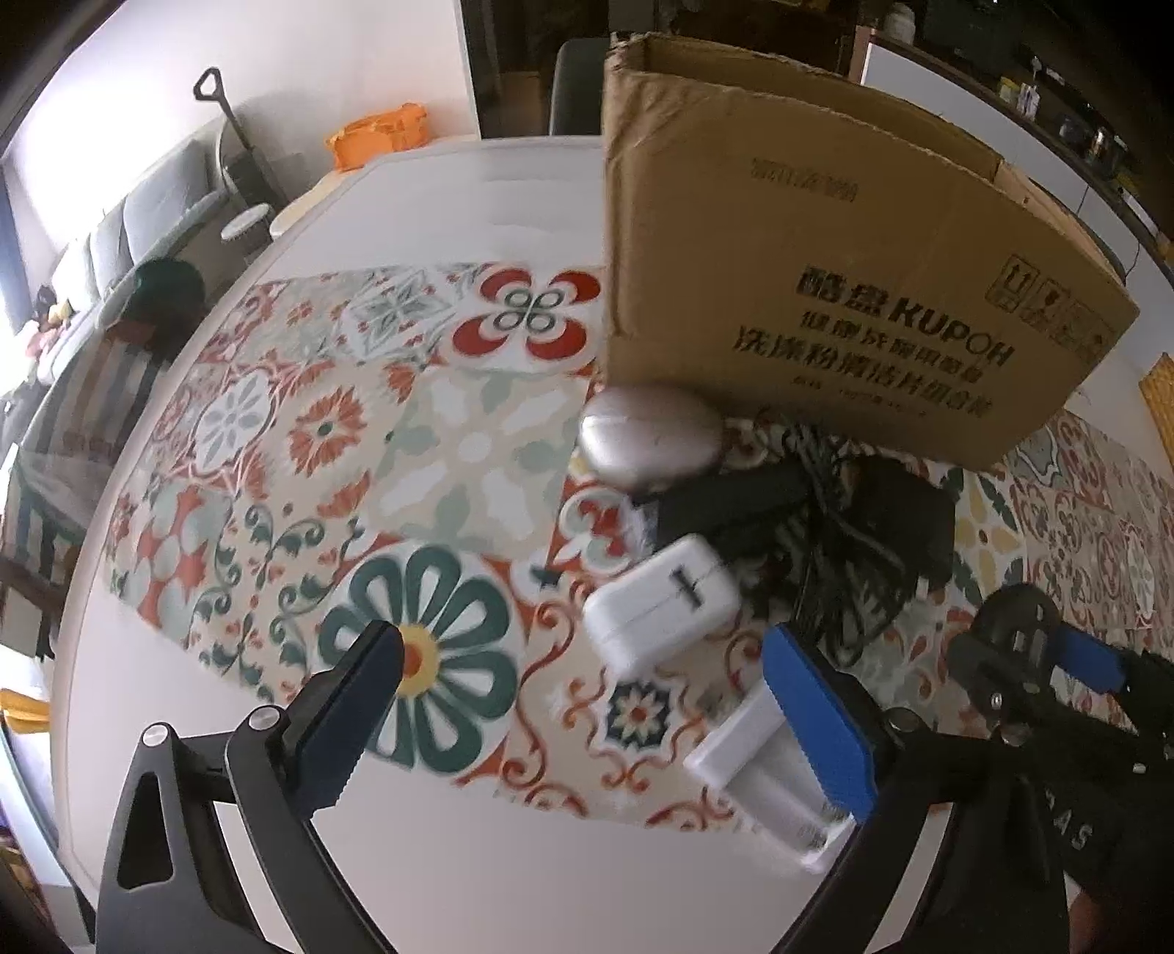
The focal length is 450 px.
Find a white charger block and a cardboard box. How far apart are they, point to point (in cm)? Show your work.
White charger block: at (642, 617), depth ~ 12.5 cm
Cardboard box: at (821, 253), depth ~ 11.4 cm
Difference across the image ~ 12.7 cm
Depth difference = 12.5 - 11.4 = 1.1 cm
Straight-line distance = sqrt(difference across the image**2 + depth difference**2) = sqrt(12.7**2 + 1.1**2) = 12.7 cm
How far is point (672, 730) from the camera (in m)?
0.148
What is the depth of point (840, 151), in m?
0.080
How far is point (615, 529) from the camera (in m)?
0.185
